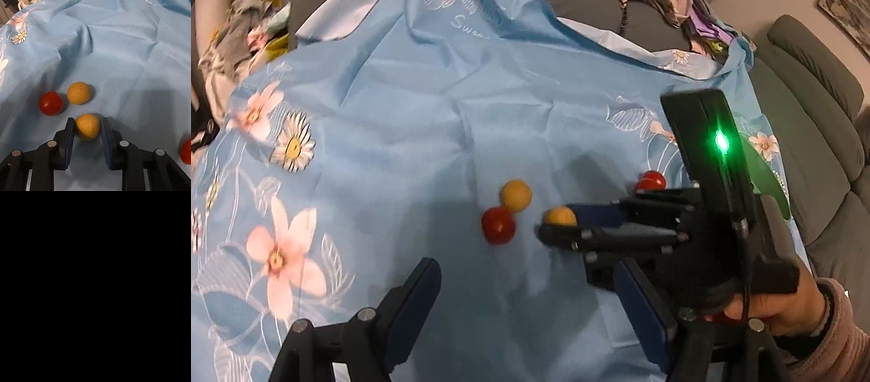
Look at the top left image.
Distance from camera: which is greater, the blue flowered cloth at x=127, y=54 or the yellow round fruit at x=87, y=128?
The blue flowered cloth.

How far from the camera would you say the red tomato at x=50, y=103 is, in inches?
4.9 in.

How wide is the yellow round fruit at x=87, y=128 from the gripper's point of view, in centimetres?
2.3 cm.

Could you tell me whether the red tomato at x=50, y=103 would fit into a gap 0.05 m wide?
Yep.

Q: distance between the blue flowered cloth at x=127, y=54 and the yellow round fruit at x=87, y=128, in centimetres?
11.5 cm.

